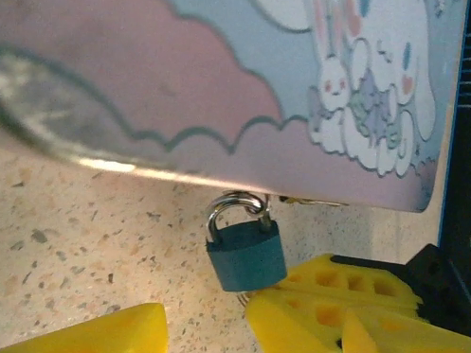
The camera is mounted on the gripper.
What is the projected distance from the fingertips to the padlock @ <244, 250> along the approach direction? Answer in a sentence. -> To be level with the padlock @ <244, 250>, the gripper must still advance 3.0 centimetres.
